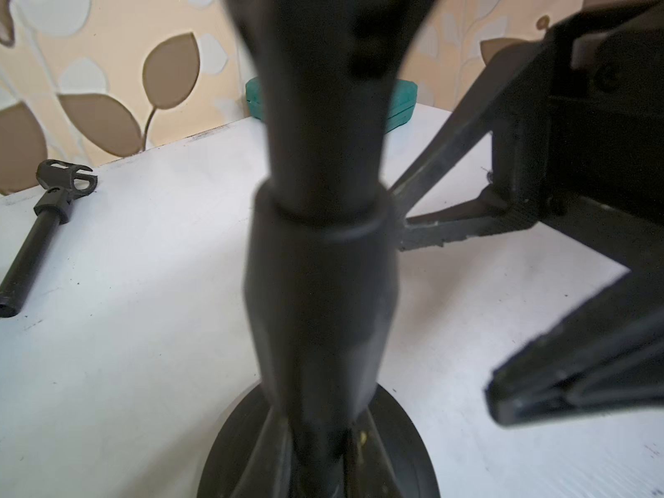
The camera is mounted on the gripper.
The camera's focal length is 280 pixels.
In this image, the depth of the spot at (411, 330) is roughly 19.7 centimeters.
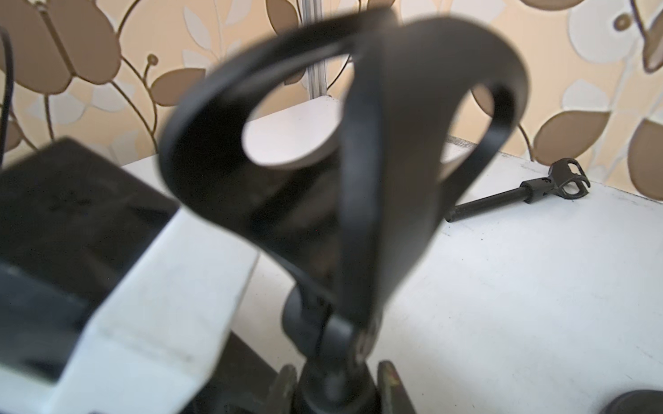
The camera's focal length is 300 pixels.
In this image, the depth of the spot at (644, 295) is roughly 27.3 centimeters.
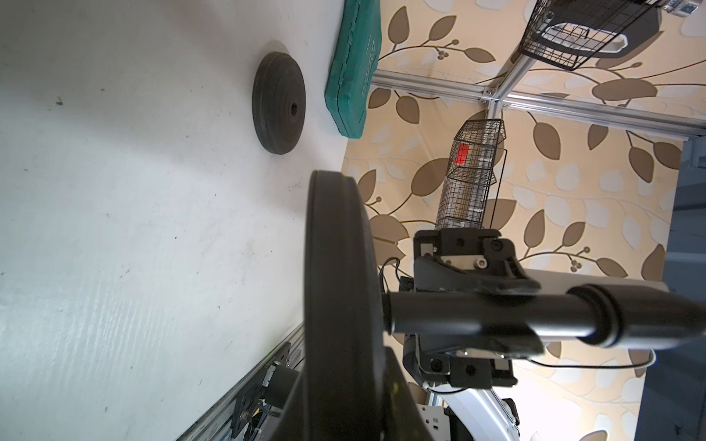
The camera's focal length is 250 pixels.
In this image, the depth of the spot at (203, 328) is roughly 26.8 centimeters.
